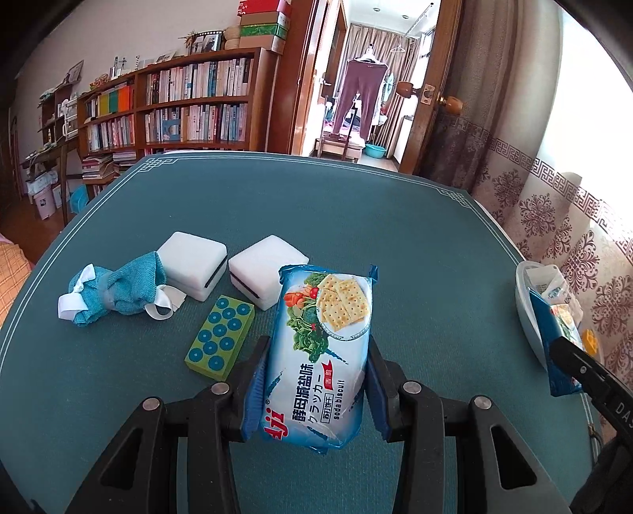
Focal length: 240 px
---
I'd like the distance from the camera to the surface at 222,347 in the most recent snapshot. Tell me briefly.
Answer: It's about 0.146 meters away.
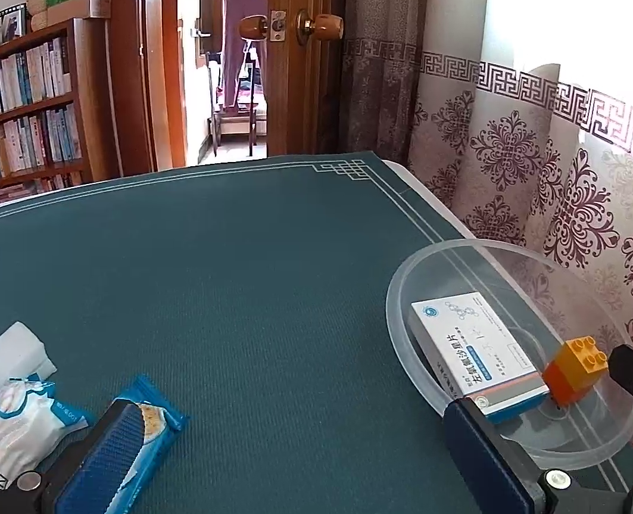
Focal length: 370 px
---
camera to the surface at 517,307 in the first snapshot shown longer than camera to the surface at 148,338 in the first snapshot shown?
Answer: Yes
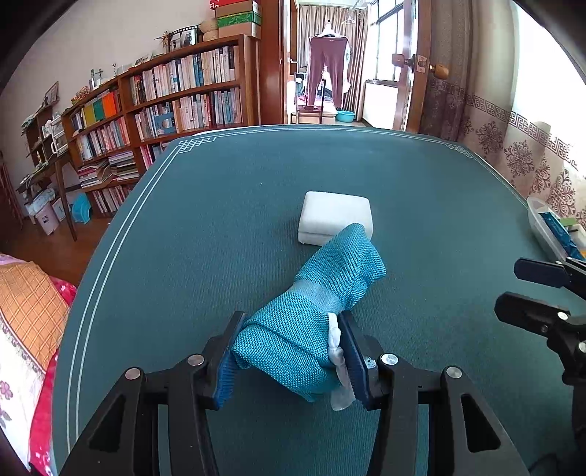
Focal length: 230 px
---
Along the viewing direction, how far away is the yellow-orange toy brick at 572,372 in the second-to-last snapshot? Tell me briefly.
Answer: I'd say 0.202 meters.
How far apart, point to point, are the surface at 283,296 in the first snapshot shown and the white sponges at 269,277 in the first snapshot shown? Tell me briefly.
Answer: It's about 0.073 meters.
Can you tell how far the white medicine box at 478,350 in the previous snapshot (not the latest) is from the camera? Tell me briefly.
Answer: Approximately 0.218 meters.
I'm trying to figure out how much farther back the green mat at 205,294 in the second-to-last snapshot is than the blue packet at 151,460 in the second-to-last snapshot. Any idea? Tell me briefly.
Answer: Close to 0.139 meters.
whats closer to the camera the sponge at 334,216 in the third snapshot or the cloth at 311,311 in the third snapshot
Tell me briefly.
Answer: The cloth, by the look of it.
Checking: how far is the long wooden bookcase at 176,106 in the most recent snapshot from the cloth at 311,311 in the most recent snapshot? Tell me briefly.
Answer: approx 1.406 meters
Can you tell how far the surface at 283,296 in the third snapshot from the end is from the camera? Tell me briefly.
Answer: 0.110 meters from the camera.
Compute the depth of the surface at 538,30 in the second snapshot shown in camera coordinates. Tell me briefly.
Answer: Roughly 0.424 meters.
